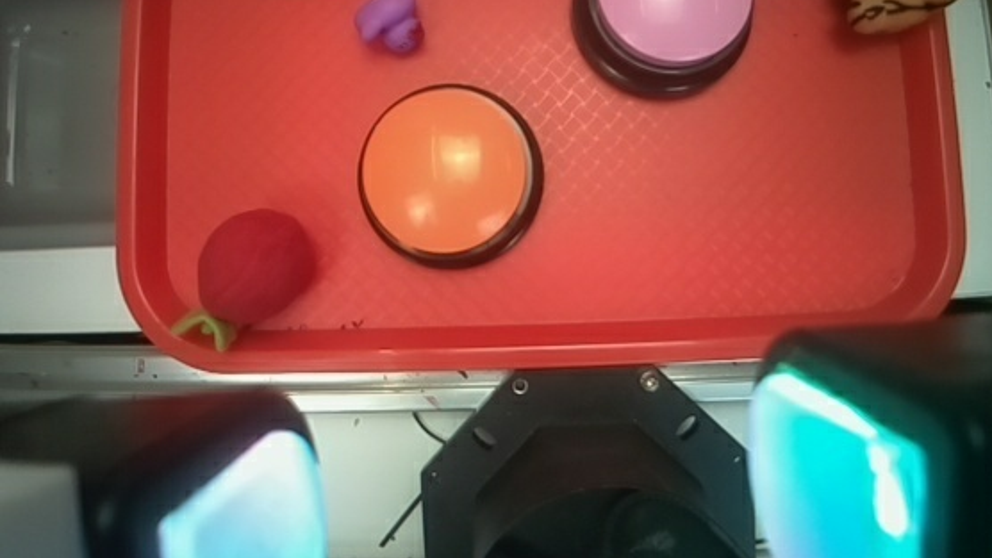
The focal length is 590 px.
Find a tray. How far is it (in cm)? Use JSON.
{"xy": [762, 205], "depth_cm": 28.8}
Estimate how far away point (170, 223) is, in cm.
28.3
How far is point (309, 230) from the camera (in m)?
0.284
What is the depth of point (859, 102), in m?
0.291
